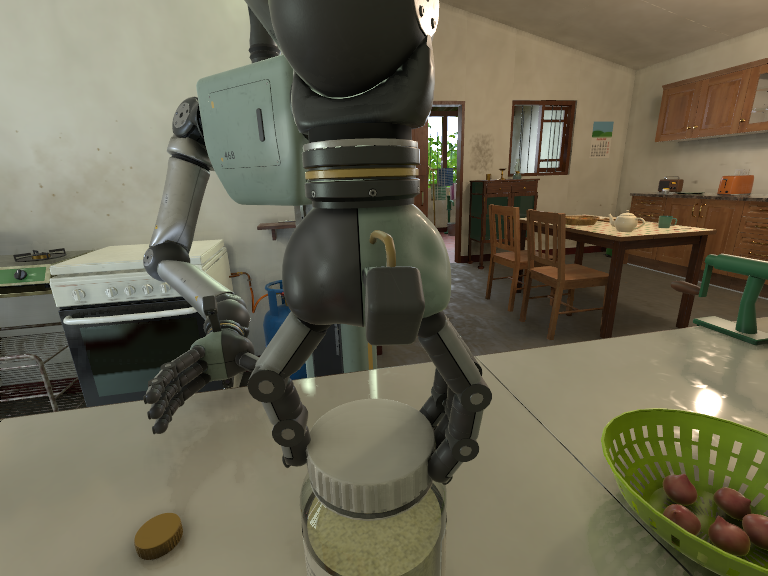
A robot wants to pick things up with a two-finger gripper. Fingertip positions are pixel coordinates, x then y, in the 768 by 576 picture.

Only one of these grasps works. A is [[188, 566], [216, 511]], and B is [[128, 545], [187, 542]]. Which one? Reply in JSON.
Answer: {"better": "B", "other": "misses"}

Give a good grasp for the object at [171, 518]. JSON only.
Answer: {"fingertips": [[122, 559], [194, 520]]}

